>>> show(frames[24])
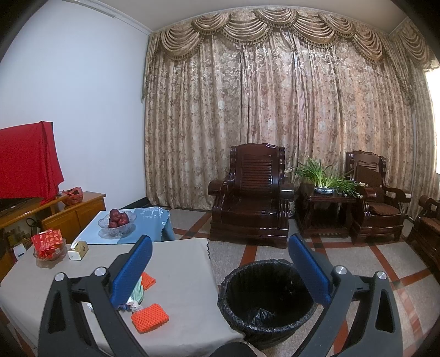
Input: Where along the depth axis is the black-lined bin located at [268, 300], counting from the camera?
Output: around 0.61 m
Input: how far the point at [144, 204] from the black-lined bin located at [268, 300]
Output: around 2.68 m
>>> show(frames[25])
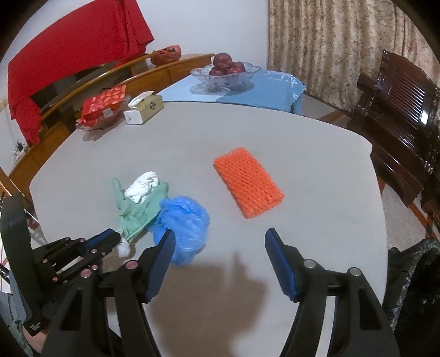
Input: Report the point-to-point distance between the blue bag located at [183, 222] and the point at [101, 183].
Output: around 0.27 m
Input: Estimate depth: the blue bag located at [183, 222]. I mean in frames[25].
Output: around 0.20 m
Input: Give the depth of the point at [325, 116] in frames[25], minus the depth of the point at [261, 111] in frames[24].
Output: -0.69 m
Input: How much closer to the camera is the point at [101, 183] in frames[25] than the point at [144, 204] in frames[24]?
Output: 2.45 m
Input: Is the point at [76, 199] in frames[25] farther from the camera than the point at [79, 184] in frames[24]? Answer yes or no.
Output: no
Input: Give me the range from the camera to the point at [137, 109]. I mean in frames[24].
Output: around 2.44 m
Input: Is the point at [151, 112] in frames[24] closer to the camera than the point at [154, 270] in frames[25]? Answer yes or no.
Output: no
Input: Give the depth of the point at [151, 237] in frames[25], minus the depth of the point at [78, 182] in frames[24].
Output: -1.27 m
